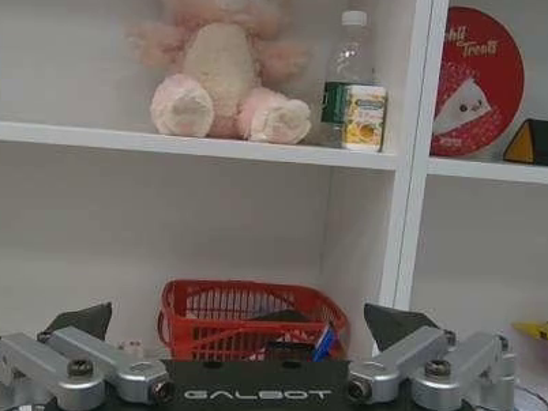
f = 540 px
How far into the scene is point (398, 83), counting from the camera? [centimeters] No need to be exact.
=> about 65 centimeters
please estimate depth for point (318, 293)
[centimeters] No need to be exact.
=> about 86 centimeters
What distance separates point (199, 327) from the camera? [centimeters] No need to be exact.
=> about 69 centimeters
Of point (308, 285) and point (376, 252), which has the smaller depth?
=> point (376, 252)
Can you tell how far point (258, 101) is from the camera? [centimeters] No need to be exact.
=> about 66 centimeters
